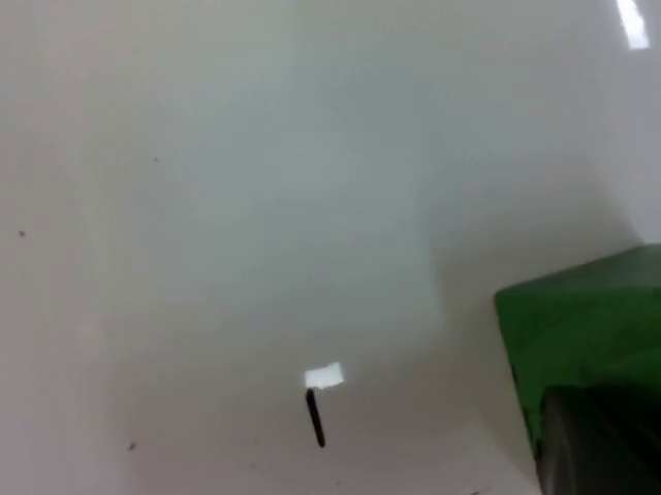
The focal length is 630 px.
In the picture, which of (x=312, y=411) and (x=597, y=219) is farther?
(x=597, y=219)

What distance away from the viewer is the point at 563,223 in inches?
6.62

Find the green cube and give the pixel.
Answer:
(583, 330)

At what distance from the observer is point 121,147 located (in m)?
0.133

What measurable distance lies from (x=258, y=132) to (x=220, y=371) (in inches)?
2.12

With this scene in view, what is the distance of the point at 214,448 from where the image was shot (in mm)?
133

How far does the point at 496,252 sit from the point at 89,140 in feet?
0.323

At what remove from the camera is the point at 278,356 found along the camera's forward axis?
0.457ft

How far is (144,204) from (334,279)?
0.045 meters

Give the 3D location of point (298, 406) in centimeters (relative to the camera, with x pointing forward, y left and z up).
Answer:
(14.0, 0.8, -3.3)

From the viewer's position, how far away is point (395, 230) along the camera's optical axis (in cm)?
15.2

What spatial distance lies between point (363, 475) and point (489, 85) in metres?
0.102

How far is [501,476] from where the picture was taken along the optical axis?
0.154m

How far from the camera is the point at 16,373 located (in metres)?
0.122

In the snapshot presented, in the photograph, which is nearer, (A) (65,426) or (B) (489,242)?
(A) (65,426)

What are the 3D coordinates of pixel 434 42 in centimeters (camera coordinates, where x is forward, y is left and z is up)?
(16.1, -2.5, 5.5)

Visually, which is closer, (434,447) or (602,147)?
(434,447)

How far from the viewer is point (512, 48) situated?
0.169 metres
